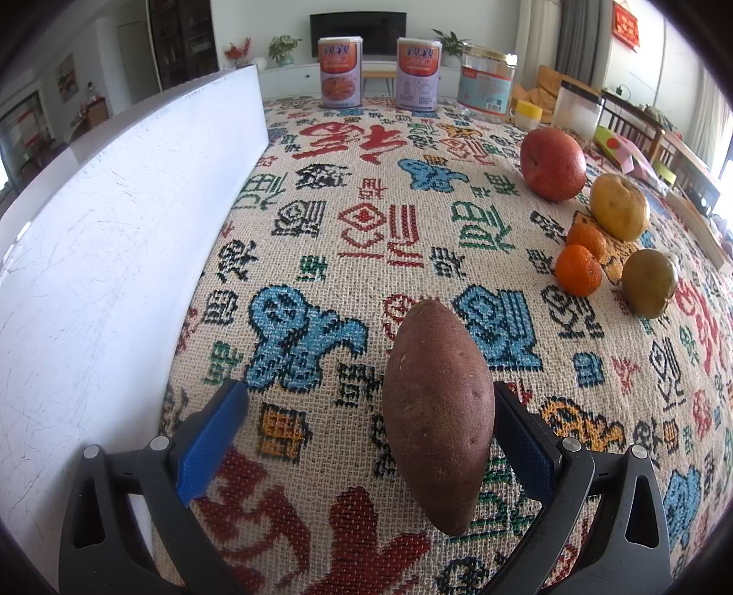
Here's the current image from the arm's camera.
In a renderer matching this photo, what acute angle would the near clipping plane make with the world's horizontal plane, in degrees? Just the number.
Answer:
37
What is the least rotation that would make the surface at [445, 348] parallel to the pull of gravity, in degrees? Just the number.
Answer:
77
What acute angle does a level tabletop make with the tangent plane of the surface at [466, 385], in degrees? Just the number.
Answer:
13
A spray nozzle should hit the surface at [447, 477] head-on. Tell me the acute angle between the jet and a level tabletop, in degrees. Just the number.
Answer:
59
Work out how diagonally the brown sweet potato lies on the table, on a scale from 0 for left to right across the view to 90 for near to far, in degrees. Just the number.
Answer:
89
